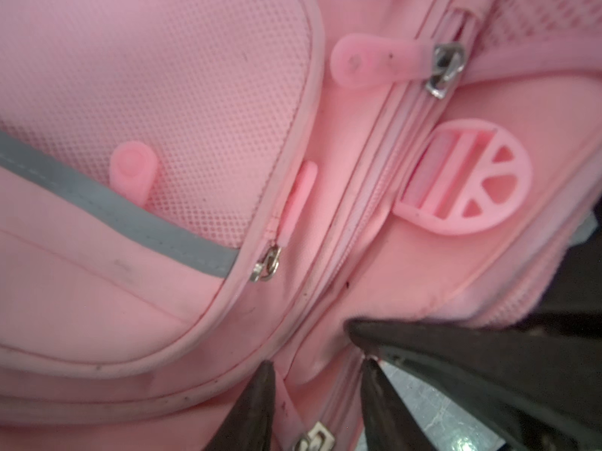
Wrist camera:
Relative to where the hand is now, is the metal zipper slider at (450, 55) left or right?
Right

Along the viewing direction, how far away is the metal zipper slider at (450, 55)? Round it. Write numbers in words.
Seven centimetres

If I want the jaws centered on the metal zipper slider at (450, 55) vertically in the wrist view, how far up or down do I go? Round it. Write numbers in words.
Ten centimetres up

